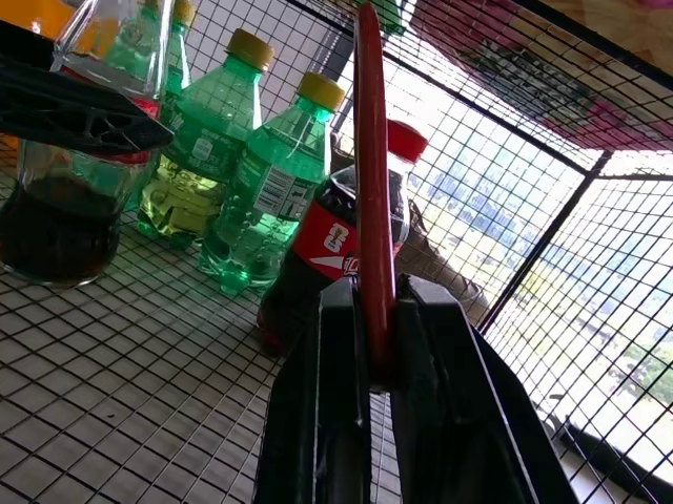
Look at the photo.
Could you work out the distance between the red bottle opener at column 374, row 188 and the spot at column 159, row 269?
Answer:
about 239 mm
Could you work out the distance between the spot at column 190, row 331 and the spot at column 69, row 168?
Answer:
about 107 mm
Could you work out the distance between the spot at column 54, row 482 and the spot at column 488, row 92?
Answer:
about 316 mm
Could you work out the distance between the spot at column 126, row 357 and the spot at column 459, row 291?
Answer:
about 338 mm
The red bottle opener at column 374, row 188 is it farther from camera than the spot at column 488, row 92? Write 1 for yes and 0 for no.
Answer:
0
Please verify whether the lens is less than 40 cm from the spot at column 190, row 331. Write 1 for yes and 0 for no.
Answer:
1
